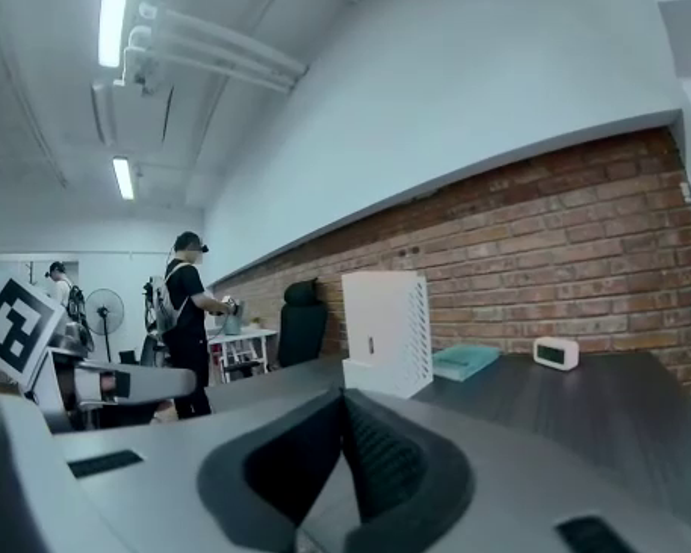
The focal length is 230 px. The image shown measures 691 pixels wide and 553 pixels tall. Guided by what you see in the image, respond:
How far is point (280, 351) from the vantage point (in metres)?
1.544

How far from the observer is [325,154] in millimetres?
1255

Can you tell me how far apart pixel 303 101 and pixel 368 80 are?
705mm

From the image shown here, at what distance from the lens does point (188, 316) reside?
1.653 meters

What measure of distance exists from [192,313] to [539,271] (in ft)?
7.261

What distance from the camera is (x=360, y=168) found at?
1053 millimetres

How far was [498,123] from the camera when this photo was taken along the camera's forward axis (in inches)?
23.00

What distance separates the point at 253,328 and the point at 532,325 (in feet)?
7.576

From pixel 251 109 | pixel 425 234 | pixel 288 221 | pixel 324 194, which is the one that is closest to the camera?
pixel 425 234

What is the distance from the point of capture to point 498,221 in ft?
2.400

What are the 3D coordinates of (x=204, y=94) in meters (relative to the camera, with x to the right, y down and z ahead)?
(-1.518, -1.957, 1.834)

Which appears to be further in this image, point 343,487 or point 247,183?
point 247,183

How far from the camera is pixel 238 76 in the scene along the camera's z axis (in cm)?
138.1

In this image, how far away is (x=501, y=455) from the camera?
0.851ft

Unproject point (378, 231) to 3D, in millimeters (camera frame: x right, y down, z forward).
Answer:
(170, -228, 1146)

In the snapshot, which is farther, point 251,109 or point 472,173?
point 251,109

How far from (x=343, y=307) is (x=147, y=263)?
4349 millimetres
